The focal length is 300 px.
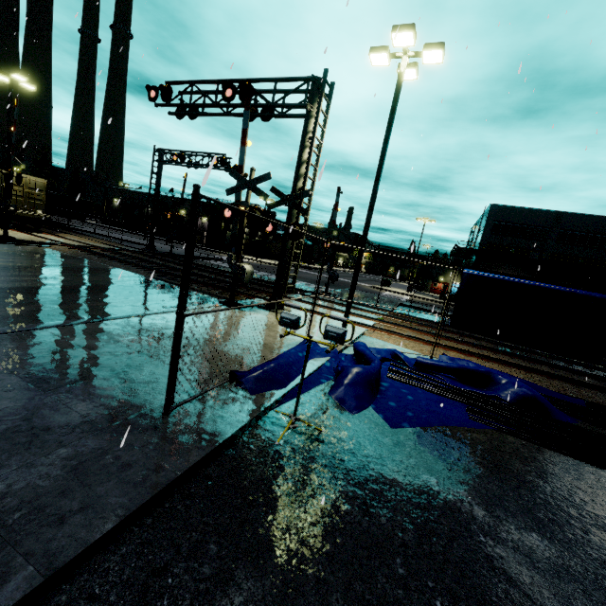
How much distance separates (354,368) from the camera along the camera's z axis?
21.2ft

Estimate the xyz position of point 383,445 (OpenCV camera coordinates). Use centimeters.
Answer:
(127, 225, 479)

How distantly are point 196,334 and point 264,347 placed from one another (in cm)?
177

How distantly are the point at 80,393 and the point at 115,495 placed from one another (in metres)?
2.09

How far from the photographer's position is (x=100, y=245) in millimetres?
23562

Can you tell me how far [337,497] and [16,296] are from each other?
33.8ft

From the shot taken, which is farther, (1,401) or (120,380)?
(120,380)

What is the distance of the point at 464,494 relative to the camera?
4043 mm

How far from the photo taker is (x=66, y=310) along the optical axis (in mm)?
8406

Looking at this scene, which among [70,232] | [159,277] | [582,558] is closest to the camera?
[582,558]

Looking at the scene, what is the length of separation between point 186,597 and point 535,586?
326 centimetres

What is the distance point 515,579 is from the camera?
2990 mm

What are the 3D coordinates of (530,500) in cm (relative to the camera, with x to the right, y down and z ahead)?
(315, 273, 420)

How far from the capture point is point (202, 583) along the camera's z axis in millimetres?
2410

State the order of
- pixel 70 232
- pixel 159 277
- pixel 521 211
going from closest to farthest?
pixel 159 277
pixel 70 232
pixel 521 211

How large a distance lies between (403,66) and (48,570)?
1393cm

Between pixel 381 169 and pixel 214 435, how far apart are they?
10.3 m

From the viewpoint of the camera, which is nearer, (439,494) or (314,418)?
(439,494)

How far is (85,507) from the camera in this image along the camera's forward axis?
268 centimetres

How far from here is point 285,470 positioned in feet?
12.6

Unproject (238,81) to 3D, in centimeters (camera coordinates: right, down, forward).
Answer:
(-259, -884, 1211)

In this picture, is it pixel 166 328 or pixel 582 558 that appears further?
pixel 166 328

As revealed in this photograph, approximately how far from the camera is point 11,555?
87.4 inches
